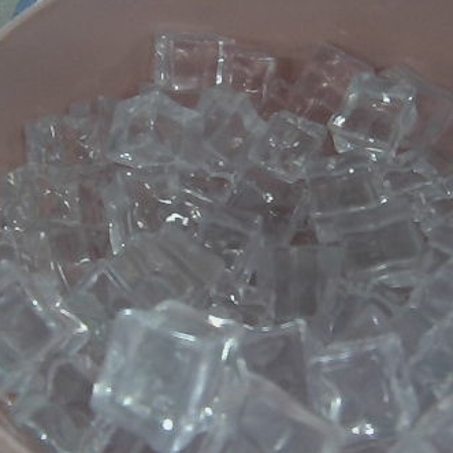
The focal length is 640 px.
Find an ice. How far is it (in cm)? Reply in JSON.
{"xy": [160, 382], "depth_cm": 14.0}
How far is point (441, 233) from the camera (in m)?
0.198
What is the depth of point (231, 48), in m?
0.233
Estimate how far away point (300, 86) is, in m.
0.238
